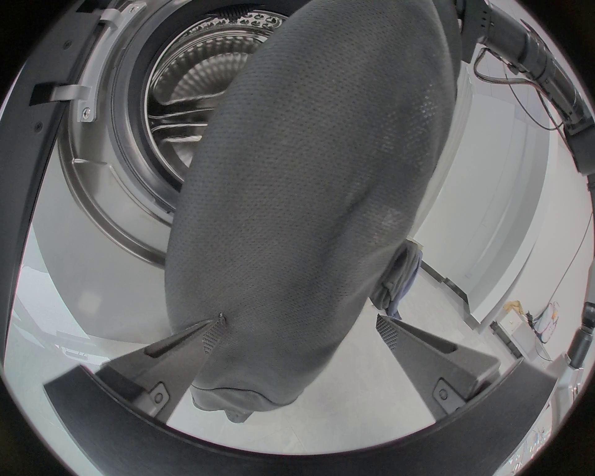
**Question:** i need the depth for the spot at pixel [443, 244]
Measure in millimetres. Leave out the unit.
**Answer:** 1612

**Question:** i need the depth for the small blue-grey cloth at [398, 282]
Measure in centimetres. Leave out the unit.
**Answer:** 47.5

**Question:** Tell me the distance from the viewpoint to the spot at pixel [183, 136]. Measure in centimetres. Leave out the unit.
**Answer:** 29.8

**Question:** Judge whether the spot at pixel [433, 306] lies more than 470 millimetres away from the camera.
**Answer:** yep

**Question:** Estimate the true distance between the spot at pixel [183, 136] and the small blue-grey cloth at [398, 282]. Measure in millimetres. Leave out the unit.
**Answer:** 752

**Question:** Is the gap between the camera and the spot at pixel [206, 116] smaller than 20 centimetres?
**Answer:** nope

